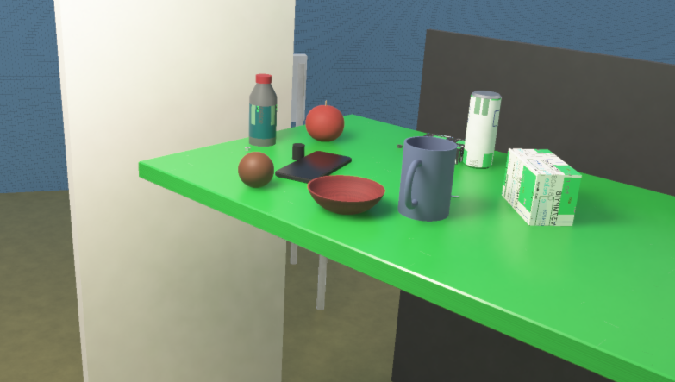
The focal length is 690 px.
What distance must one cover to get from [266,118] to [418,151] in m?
0.409

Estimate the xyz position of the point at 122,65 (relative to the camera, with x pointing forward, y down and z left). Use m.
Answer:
(1.333, -0.242, 0.415)

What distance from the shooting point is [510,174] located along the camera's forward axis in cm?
107.8

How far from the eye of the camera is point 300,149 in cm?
122.2

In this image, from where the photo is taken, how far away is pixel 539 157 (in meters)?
1.051

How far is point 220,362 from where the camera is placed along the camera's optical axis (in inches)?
69.93

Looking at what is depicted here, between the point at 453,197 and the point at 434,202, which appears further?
the point at 453,197

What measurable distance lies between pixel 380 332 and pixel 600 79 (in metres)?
1.209

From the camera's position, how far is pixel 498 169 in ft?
4.102

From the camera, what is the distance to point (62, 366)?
2075mm

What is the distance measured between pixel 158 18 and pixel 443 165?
711 millimetres

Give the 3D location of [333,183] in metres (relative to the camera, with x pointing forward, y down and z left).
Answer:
(1.057, -0.012, 0.007)

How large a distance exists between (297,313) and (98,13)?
1.439m

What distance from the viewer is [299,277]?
2.714 metres

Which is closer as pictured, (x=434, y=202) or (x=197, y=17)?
(x=434, y=202)

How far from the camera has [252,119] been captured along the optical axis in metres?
1.287

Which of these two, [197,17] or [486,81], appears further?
[486,81]

